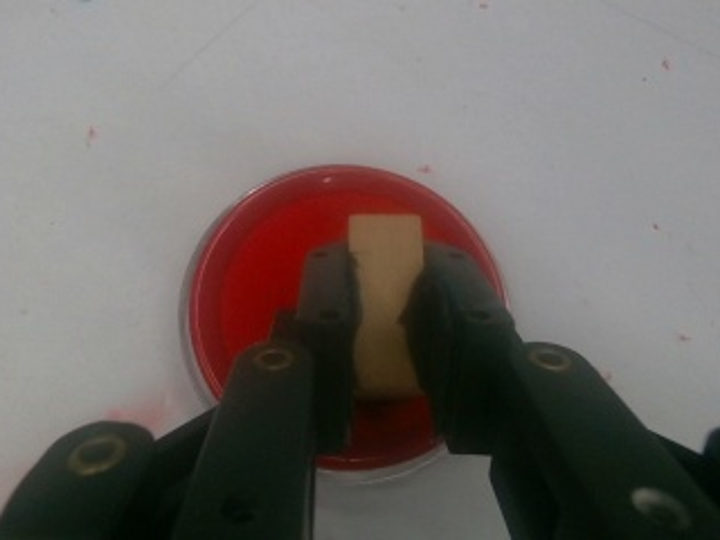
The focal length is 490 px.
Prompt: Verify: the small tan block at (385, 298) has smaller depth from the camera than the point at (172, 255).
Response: Yep

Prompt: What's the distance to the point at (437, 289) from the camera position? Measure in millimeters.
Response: 88 mm

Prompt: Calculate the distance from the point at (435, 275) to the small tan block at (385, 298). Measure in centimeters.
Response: 1.2 cm

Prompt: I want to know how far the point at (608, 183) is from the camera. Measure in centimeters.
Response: 16.0 cm

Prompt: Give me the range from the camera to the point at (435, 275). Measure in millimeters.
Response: 91 mm

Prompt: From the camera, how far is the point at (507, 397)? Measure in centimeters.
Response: 7.3 cm

